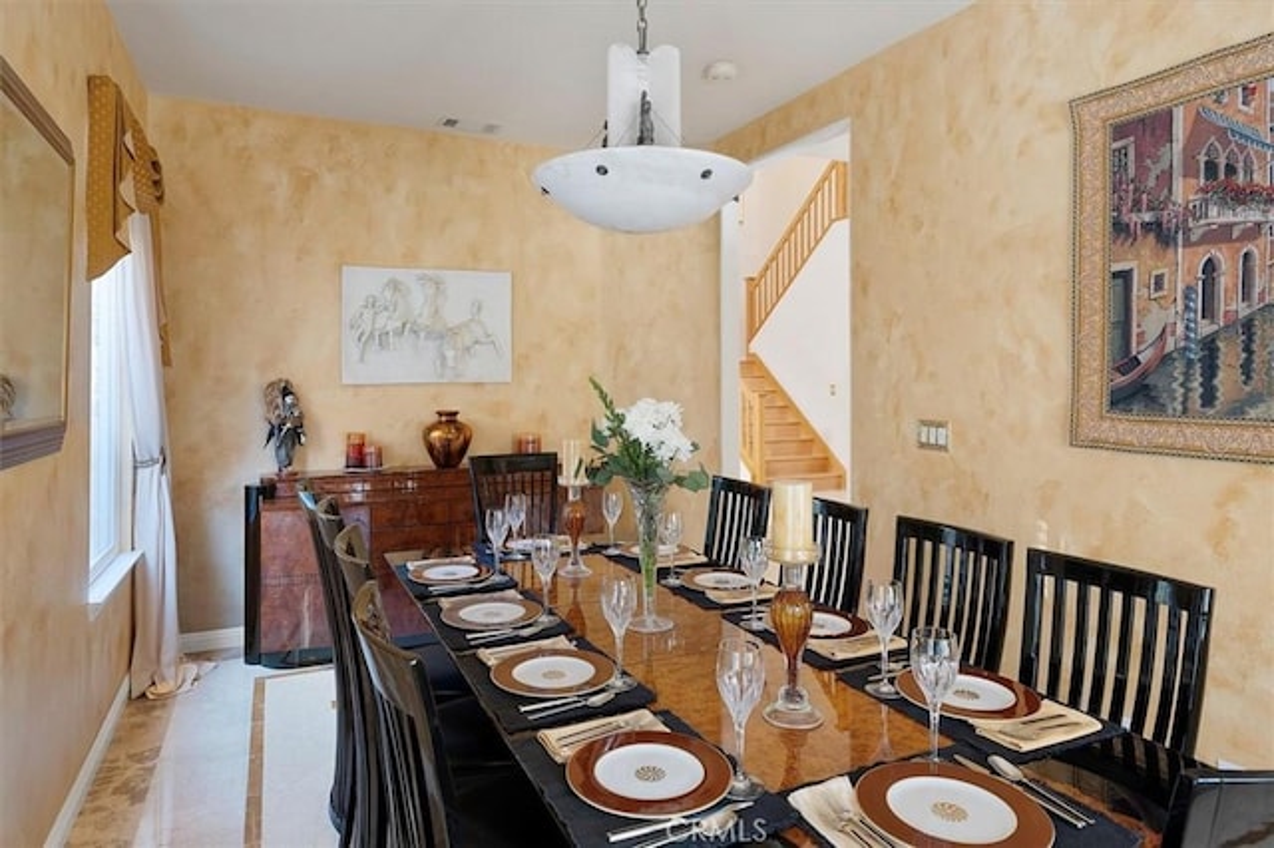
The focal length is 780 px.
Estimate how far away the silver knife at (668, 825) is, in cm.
115.6
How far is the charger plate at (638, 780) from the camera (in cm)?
129.6
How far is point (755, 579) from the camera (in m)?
2.10
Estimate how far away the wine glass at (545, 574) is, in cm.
219.7
